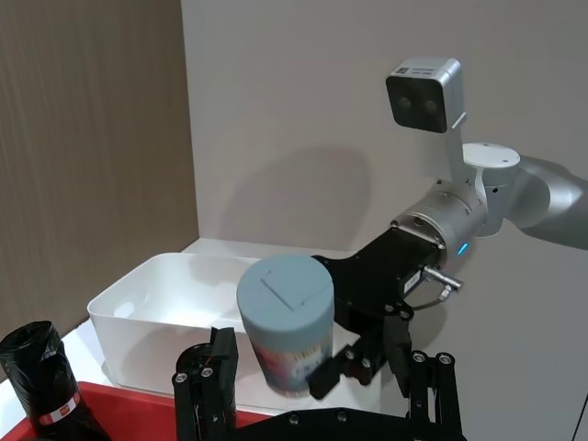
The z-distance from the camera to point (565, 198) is 0.354 m.
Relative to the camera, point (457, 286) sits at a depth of 0.255 m.
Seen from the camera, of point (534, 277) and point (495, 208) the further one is point (534, 277).
